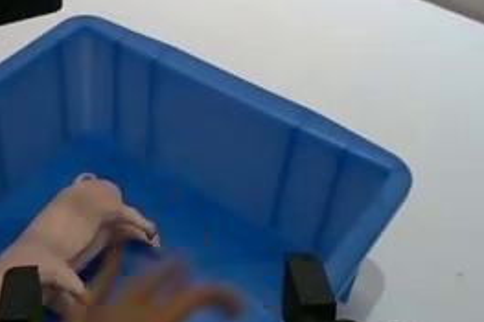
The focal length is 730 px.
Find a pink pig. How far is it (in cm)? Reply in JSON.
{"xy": [85, 219], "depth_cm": 31.6}
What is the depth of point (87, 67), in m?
0.367
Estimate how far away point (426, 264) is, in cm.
34.1
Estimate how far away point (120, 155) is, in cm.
38.2
